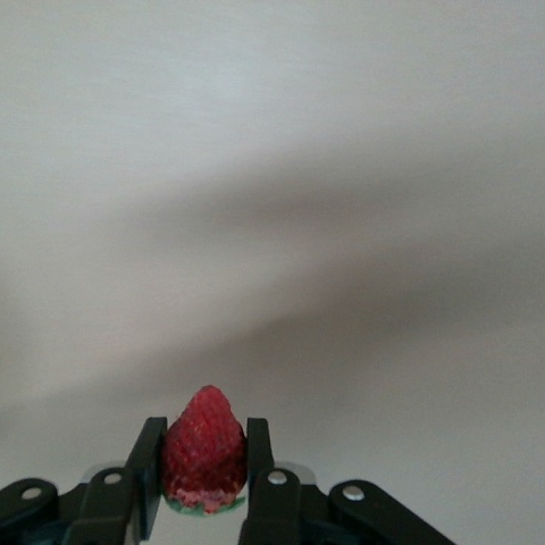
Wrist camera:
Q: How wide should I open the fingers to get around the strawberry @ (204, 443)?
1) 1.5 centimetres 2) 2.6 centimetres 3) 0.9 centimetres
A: 2)
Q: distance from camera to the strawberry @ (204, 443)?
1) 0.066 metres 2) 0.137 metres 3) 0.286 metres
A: 2)
